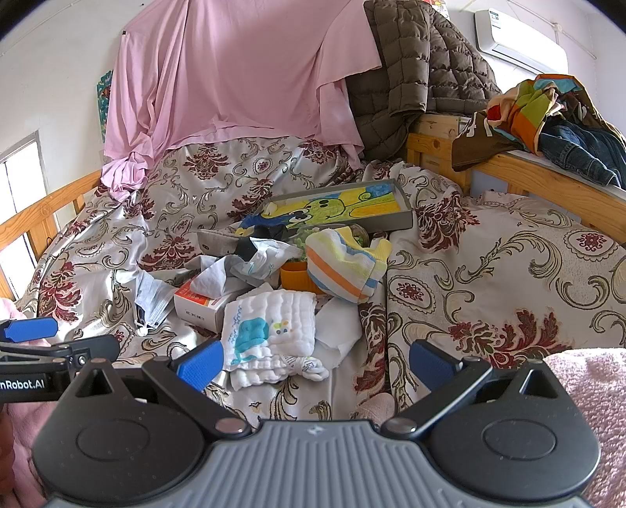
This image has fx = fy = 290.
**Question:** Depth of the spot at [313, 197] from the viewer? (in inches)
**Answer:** 30.0

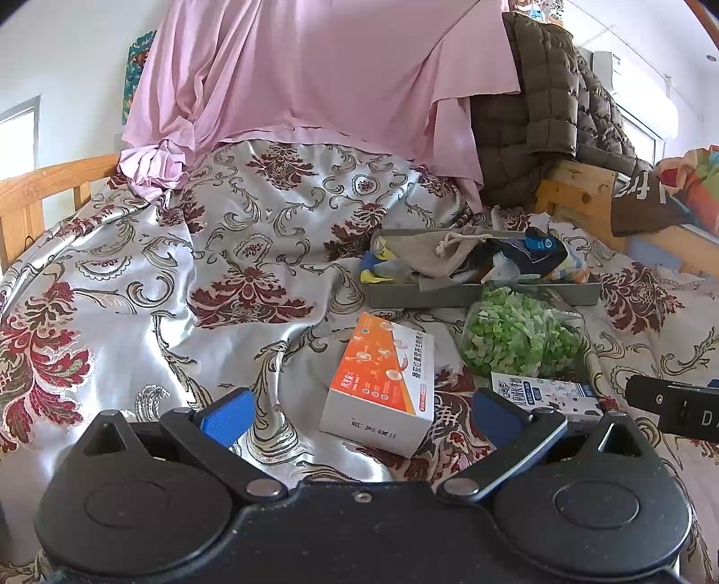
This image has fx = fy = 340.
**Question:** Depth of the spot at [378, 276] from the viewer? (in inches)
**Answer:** 18.5

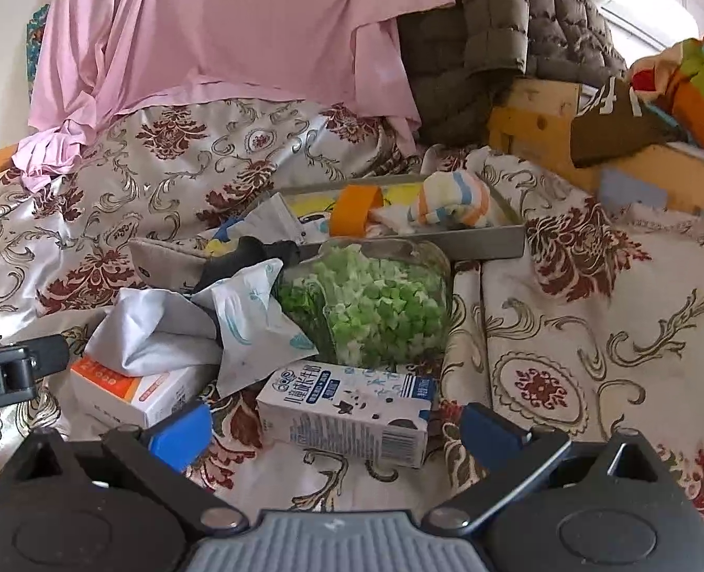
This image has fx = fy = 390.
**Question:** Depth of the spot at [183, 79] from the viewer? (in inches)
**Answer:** 33.5

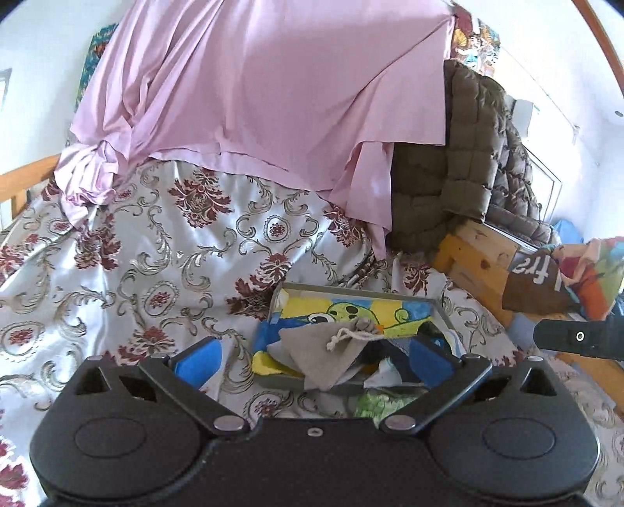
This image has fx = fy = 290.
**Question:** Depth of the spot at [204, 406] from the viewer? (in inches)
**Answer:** 2.6

